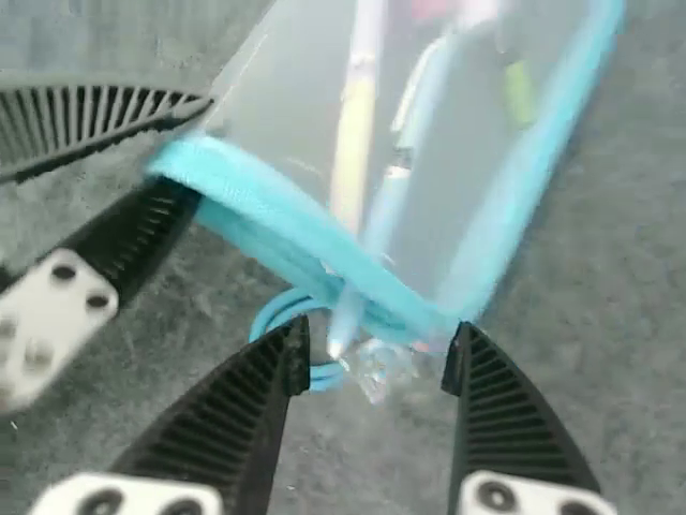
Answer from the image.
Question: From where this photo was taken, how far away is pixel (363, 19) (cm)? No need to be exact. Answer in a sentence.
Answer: The z-distance from the camera to pixel (363, 19) is 23 cm.

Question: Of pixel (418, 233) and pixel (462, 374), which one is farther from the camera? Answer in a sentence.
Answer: Of pixel (462, 374) and pixel (418, 233), the more remote from the camera is pixel (418, 233).

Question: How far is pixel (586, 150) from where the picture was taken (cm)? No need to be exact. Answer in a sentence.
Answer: The estimated depth of pixel (586, 150) from the camera is 24 cm.

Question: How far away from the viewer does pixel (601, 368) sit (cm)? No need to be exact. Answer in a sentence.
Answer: Pixel (601, 368) appears at a camera distance of 26 cm.

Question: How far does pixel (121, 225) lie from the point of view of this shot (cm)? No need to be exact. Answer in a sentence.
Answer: In this image, the depth of pixel (121, 225) is roughly 14 cm.

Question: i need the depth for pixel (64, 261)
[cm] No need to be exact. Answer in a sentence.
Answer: The camera sees pixel (64, 261) at a depth of 12 cm.

